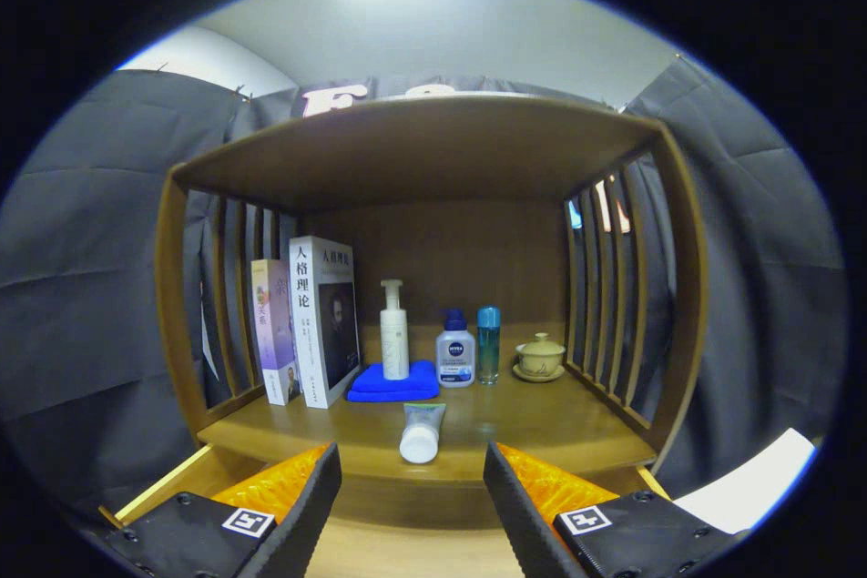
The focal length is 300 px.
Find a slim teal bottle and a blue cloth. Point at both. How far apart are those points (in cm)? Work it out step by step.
Slim teal bottle: pixel (488, 312), depth: about 44.5 cm
Blue cloth: pixel (375, 390), depth: about 41.6 cm
Gap in the image plane: about 21.1 cm
Depth gap = 44.5 - 41.6 = 2.9 cm
Distance = sqrt(gap in the image plane^2 + depth gap^2) = sqrt(21.1^2 + 2.9^2) = 21.3 cm
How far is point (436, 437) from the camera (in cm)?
26.0
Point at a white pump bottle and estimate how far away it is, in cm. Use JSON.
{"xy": [395, 333], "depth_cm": 46.2}
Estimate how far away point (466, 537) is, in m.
0.254
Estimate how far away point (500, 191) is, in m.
0.450
